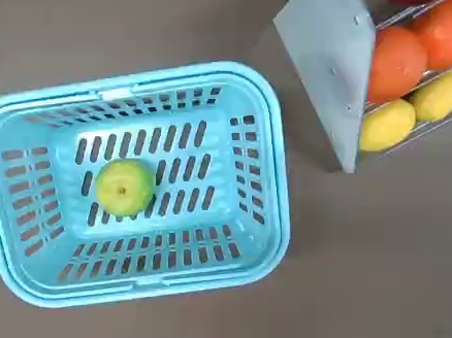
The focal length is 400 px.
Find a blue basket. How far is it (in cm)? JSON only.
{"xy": [202, 124], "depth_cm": 57.3}
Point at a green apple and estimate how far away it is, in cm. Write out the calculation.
Pixel: (124, 183)
Edge pixels: (95, 188), (153, 188)
Size in the image = 153 - 95 = 58 px
True size ~ 7.7 cm
Distance from the camera = focal length * true size / size in the image = 400 * 7.7 / 58 = 53.1 cm
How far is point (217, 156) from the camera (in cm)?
58.3
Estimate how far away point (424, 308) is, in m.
0.64
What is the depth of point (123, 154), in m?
0.59
